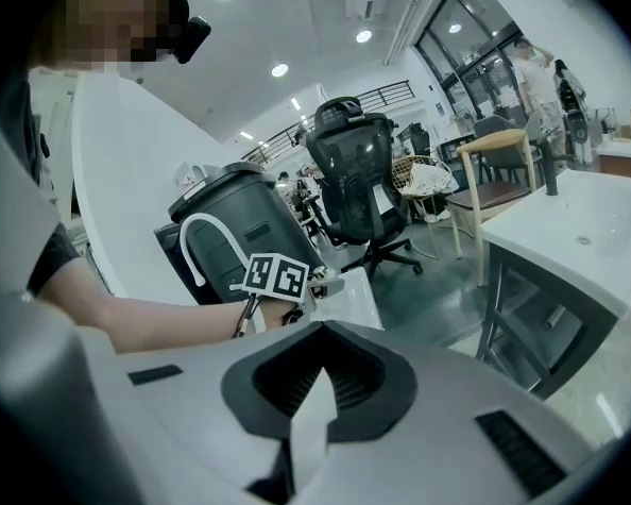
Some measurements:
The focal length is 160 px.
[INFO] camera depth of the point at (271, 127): 457.3 centimeters
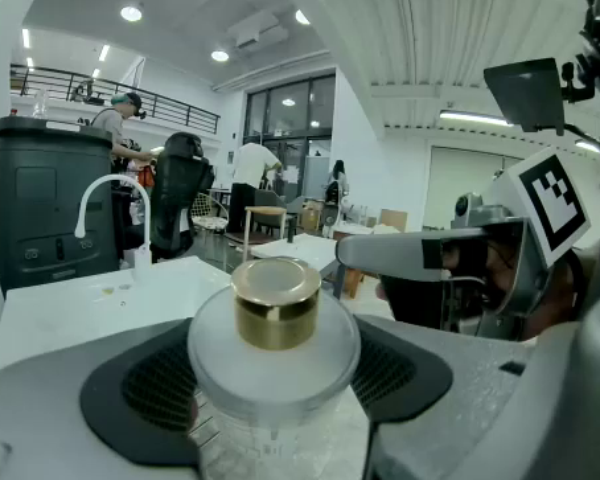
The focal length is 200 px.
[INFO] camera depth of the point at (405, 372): 7.2 centimeters
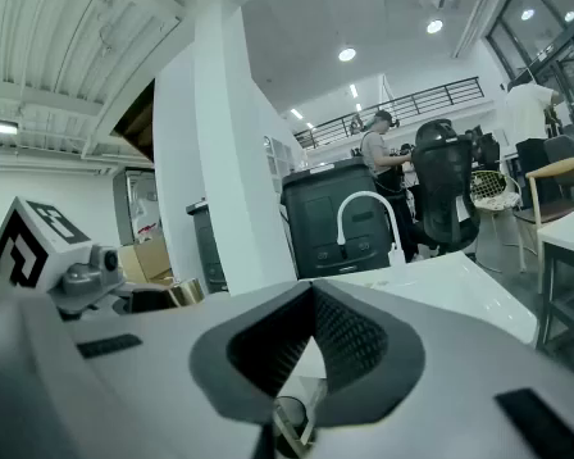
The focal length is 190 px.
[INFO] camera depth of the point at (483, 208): 98.6 centimeters
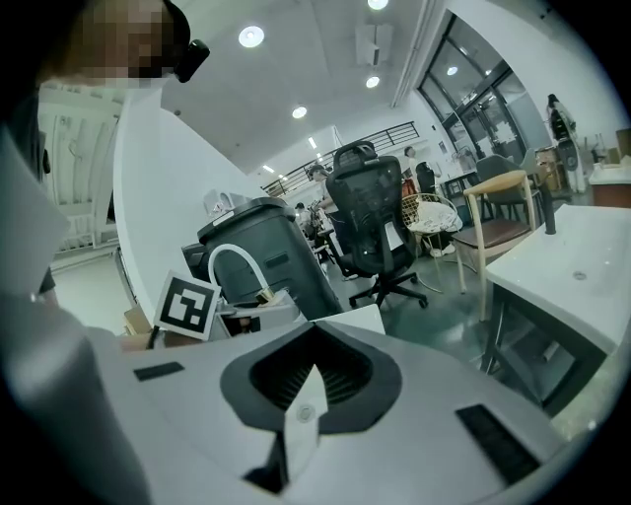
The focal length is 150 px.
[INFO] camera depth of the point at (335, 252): 107.1 centimeters
